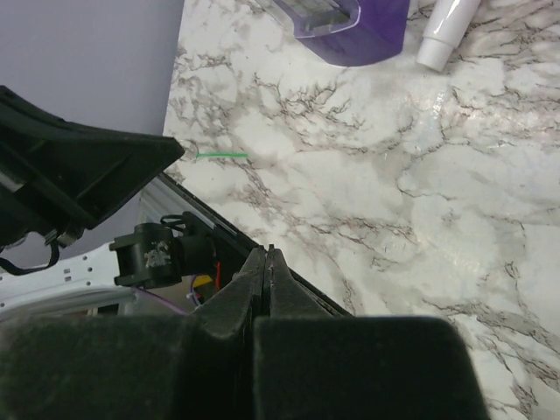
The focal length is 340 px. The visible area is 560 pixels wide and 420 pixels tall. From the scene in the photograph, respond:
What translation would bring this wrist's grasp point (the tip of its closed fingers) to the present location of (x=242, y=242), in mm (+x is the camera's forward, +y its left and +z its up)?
(366, 53, -27)

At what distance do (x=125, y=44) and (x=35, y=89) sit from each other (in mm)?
170

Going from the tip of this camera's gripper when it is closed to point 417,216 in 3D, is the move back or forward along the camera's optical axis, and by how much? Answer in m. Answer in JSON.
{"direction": "forward", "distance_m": 0.175}

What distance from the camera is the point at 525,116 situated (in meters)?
0.261

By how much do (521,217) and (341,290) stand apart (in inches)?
7.56

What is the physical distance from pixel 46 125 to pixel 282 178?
278 mm

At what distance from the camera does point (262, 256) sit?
5.33 inches

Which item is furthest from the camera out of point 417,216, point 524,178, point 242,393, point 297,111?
point 297,111

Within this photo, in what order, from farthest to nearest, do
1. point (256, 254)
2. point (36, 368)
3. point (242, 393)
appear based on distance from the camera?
point (256, 254)
point (242, 393)
point (36, 368)

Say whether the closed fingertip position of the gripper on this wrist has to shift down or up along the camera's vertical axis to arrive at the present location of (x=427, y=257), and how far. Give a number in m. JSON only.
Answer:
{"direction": "down", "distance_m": 0.023}

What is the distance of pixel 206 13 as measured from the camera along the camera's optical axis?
1.843ft

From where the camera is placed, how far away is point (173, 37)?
66.3cm

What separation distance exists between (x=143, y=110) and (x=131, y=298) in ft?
1.454

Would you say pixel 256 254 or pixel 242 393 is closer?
pixel 242 393

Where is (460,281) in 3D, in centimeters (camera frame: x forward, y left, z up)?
(29.9, -15.6, -6.1)

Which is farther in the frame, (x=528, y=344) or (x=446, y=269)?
(x=446, y=269)

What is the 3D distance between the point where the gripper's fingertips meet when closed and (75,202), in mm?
157

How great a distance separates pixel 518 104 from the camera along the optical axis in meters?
0.264

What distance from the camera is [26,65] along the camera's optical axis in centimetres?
53.8

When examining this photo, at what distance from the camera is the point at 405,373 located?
3.1cm

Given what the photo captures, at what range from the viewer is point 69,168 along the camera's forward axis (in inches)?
9.00

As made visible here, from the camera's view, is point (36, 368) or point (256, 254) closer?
point (36, 368)

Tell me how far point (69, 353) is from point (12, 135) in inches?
9.13

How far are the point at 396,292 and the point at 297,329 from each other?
33.6 centimetres

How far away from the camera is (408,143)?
0.329m

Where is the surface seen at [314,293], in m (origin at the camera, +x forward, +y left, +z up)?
(0.419, -0.039, -0.100)

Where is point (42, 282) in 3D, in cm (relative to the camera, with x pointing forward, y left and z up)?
(43.8, 30.9, -9.1)
